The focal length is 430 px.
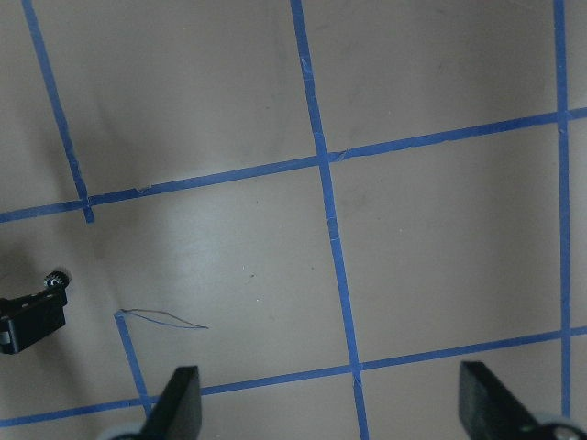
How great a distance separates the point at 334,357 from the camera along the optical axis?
0.482 m

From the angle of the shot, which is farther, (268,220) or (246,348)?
(246,348)

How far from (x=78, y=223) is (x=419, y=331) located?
38.3 cm

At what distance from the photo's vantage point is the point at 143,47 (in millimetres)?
399

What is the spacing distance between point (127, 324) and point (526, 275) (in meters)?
0.436

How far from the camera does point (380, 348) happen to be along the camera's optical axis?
479 mm

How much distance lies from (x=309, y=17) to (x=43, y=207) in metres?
0.325

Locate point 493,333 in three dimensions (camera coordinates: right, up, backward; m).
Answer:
(0.221, -0.126, -0.475)

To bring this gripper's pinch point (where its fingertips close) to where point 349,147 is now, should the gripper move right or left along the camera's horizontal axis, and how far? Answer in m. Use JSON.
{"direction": "right", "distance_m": 0.042}

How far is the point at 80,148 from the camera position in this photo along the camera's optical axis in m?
0.422

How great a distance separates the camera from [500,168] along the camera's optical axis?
0.429 meters

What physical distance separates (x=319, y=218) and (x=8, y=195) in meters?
0.318

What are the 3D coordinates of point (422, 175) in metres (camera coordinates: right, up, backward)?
(0.128, 0.045, -0.431)

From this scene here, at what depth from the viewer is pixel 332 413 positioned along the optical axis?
50.0cm

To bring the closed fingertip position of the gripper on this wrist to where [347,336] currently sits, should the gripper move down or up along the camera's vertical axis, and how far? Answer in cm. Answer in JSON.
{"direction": "down", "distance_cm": 7.3}

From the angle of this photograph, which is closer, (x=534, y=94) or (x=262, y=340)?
(x=534, y=94)

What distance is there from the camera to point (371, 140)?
422 mm

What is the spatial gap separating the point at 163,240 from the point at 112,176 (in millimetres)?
82

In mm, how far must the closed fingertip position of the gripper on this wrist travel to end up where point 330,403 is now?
372

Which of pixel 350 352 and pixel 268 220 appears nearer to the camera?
pixel 268 220

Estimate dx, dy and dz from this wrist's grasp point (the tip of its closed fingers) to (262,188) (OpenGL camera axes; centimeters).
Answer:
(-4.5, 9.0, -27.3)

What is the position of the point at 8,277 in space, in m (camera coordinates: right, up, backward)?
(-0.308, -0.062, -0.456)

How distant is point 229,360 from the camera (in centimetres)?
48.2

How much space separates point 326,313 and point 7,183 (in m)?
0.357

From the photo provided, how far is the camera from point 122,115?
1.360ft
